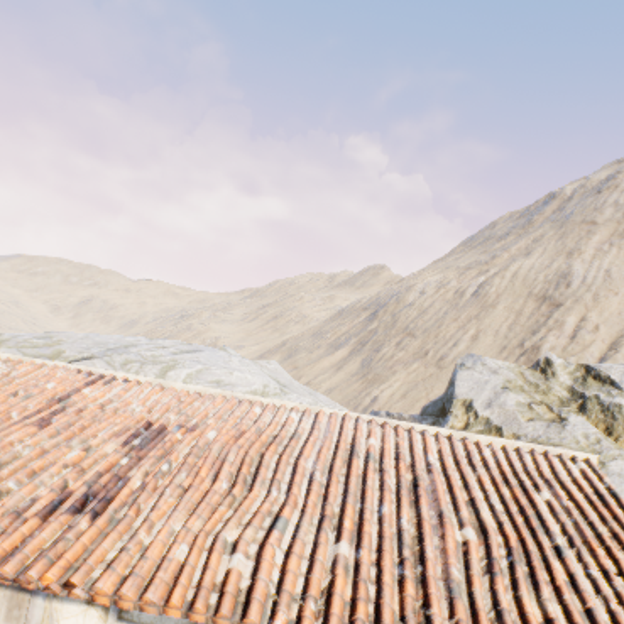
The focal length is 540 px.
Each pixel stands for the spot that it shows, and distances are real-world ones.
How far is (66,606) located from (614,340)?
39.6 meters

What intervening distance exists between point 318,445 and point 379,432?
1071mm

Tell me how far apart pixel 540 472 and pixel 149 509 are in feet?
15.5

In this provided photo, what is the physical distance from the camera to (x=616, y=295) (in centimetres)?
4262

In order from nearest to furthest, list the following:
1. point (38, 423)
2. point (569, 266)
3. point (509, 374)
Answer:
point (38, 423)
point (509, 374)
point (569, 266)

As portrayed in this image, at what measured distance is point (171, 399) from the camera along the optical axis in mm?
7450

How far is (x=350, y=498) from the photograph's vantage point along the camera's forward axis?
5432 millimetres

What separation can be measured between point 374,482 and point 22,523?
341 centimetres

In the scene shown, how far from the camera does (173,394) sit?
780cm

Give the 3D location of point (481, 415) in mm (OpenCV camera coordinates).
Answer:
(4790, 2967, 15121)

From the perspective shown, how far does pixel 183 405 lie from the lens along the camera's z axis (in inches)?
289

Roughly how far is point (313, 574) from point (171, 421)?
3.23m

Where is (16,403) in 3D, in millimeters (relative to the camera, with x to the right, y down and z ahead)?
(-3649, 1153, 6701)

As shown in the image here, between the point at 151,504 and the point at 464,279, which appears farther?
the point at 464,279

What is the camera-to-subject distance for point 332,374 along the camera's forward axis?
168 ft

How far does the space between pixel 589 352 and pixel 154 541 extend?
1460 inches

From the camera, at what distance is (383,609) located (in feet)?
12.8

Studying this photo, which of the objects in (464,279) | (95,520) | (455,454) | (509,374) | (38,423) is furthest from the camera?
(464,279)

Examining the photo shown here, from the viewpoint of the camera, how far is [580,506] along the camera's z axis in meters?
5.95

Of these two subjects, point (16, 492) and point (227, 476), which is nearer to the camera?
point (16, 492)

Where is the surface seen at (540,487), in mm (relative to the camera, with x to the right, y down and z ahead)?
(2683, 2084, 6236)

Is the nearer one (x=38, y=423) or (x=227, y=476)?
(x=227, y=476)

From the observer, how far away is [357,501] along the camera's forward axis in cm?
549
